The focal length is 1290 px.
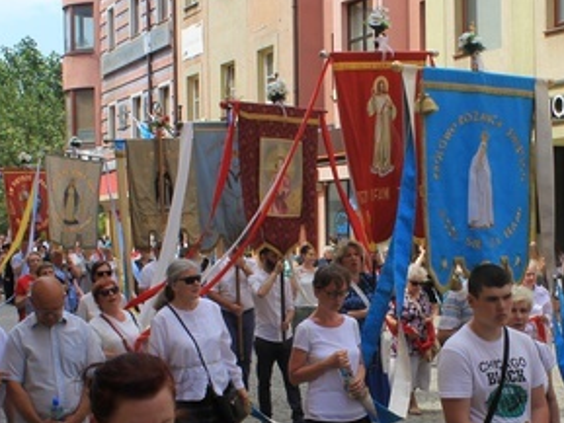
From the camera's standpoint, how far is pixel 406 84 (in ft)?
27.8

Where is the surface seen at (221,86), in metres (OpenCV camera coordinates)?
(-1.62, -3.38, 35.75)

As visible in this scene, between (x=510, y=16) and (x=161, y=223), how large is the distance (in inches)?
412

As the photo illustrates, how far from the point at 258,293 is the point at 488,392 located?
739 centimetres

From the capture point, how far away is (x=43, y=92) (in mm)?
59162

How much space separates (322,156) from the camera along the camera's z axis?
97.3 feet

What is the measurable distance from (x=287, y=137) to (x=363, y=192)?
2320 mm

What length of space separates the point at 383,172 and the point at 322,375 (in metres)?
3.04

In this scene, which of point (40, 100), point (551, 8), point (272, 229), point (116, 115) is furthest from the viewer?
point (40, 100)

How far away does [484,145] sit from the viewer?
8.38m

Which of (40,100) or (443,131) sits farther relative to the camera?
(40,100)

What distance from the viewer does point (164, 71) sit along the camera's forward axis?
4012 cm

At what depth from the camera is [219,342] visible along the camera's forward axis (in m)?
7.80

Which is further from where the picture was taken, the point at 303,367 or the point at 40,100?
the point at 40,100

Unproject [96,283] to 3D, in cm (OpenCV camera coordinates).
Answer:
(-122, 48, 866)

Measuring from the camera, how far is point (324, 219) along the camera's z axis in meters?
30.6

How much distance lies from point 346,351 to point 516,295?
3.87ft

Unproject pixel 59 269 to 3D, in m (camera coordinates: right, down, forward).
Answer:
(-4.19, 1.13, 24.84)

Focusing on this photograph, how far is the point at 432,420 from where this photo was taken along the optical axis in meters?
12.9

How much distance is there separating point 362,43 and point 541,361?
2367 cm

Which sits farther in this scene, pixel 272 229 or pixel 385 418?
pixel 272 229

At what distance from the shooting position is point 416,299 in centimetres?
1349

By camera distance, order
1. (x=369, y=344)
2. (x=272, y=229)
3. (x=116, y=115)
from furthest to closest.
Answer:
1. (x=116, y=115)
2. (x=272, y=229)
3. (x=369, y=344)
